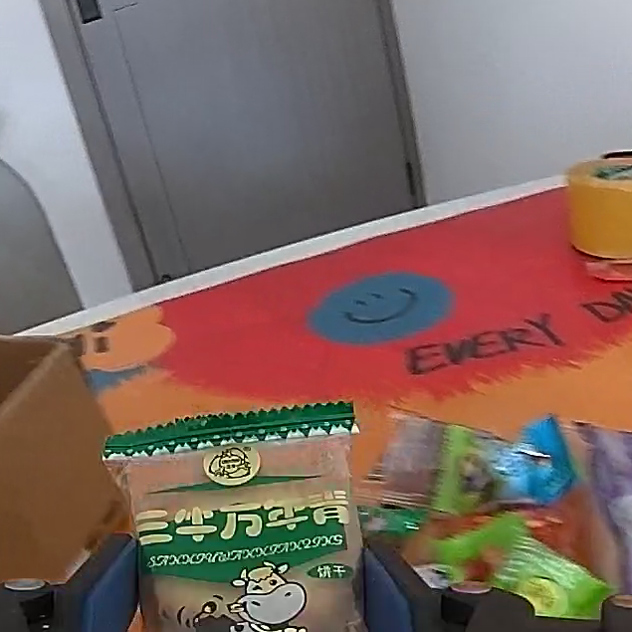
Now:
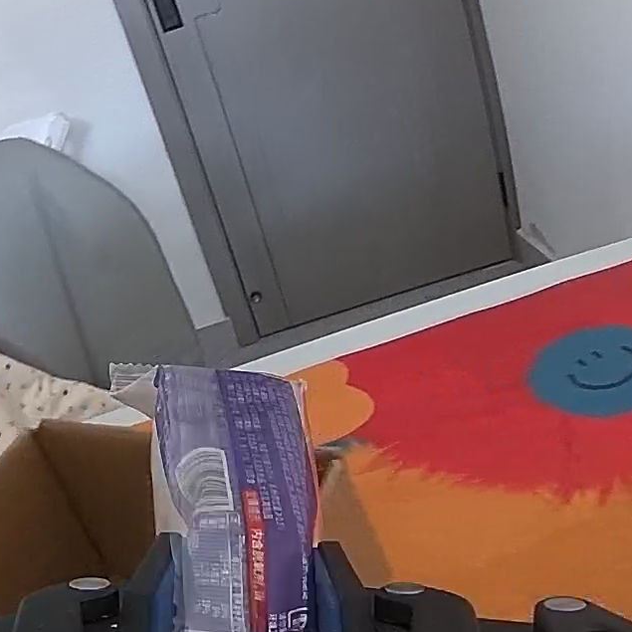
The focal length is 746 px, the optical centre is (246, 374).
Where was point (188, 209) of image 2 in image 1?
[102, 193]
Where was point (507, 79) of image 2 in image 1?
[414, 71]
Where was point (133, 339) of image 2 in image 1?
[22, 305]
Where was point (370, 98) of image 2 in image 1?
[281, 88]
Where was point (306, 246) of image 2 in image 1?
[215, 231]
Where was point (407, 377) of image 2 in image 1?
[209, 317]
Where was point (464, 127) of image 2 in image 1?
[373, 118]
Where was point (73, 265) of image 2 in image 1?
out of view
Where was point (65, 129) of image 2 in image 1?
out of view
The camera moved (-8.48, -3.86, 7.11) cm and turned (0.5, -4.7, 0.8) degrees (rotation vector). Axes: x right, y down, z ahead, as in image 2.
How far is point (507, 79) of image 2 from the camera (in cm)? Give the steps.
Match in image 1: (414, 71)
Lens distortion: too large to triangulate
Depth by eye ≈ 171.2 cm
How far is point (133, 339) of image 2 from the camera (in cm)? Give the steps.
Match in image 1: (22, 305)
Lens distortion: too large to triangulate
Depth by eye ≈ 94.6 cm
